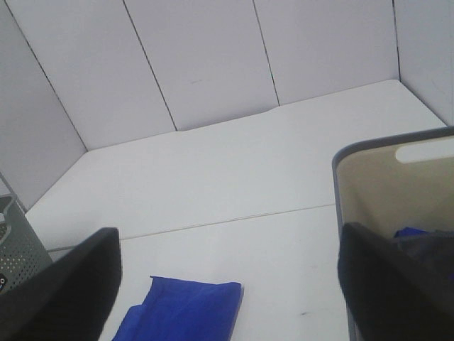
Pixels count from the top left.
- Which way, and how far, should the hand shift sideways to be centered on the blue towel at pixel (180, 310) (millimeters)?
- 62 millimeters to the left
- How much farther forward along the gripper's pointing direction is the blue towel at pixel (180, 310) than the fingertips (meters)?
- roughly 0.307 meters
